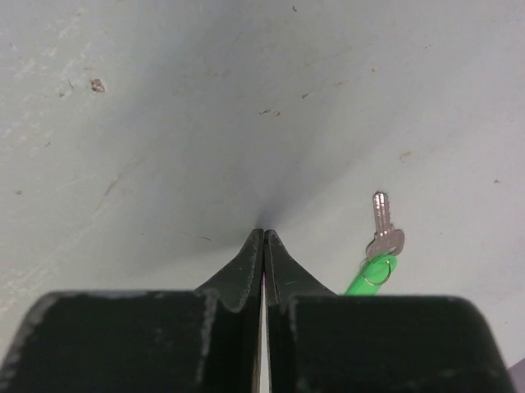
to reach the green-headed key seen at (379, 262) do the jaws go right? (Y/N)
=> Y
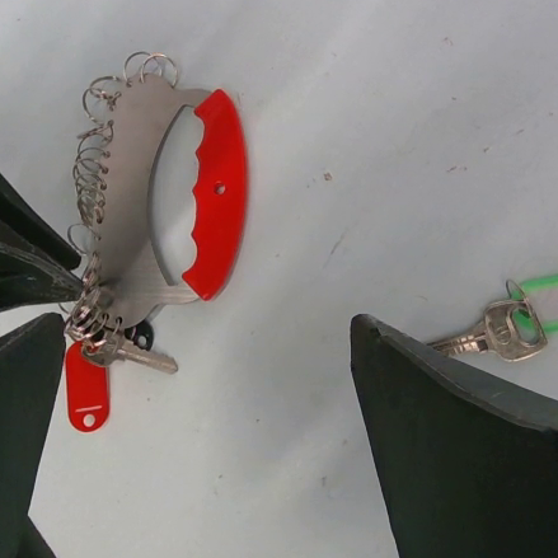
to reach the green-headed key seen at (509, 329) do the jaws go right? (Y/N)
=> Y
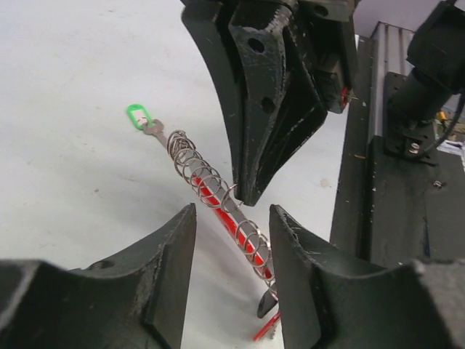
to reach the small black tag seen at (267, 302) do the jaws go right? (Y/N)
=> Y
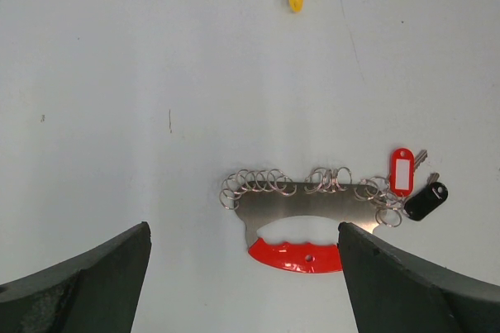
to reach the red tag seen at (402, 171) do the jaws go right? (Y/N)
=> Y
